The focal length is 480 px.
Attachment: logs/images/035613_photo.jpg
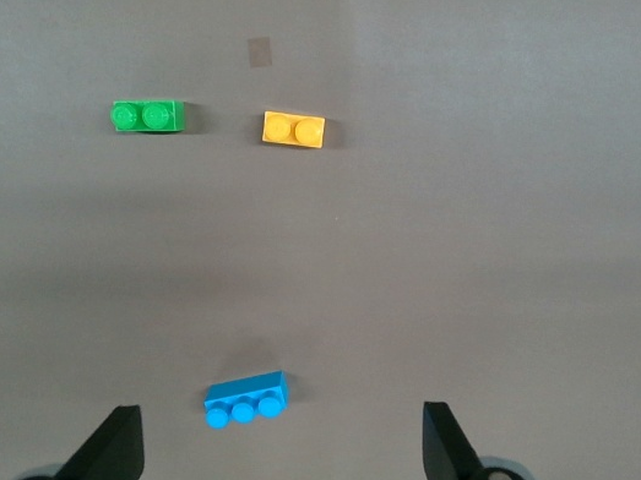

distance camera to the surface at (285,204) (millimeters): 550
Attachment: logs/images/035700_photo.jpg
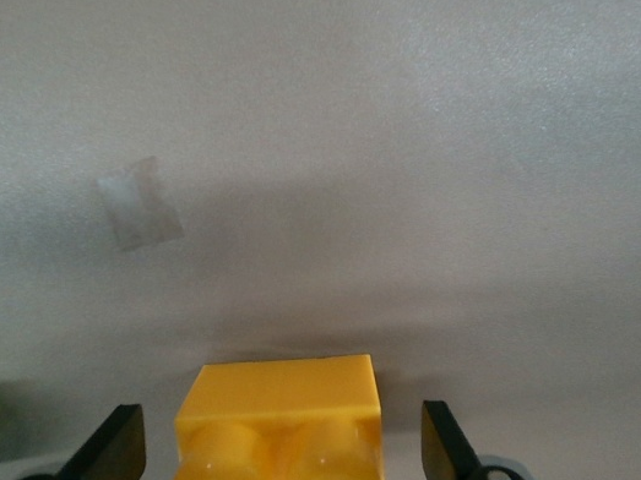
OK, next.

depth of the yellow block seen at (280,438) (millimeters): 144
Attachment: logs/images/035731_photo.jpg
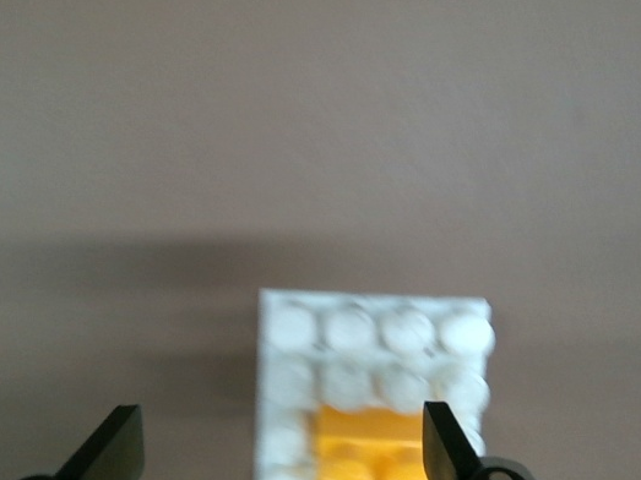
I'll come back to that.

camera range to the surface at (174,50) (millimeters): 263
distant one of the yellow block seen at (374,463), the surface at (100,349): surface at (100,349)
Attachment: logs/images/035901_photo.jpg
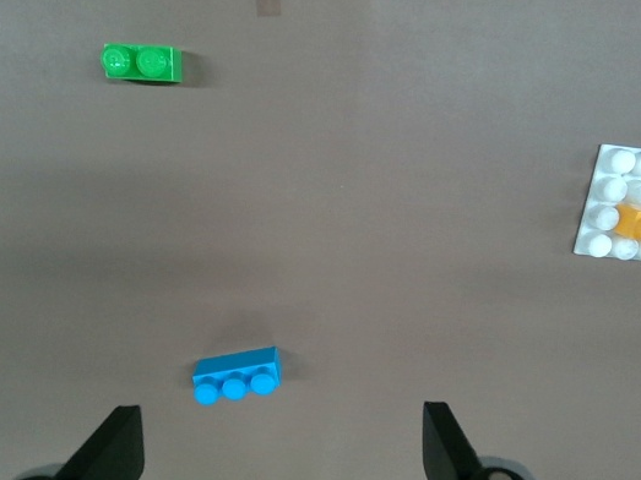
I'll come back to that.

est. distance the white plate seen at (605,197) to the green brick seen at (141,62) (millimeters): 506
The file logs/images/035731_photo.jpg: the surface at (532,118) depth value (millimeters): 271
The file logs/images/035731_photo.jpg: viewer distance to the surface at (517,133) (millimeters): 272
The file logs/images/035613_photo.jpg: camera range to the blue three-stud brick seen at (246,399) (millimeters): 566
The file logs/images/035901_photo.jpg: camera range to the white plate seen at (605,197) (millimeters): 530
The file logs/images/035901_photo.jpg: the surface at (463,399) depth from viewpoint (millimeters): 607
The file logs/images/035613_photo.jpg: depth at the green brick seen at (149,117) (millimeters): 473
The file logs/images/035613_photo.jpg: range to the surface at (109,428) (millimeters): 136
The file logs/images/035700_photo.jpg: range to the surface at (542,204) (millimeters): 168
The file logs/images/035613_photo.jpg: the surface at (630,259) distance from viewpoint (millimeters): 575
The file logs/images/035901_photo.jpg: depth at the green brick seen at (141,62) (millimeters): 425
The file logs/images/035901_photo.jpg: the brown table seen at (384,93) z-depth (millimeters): 493
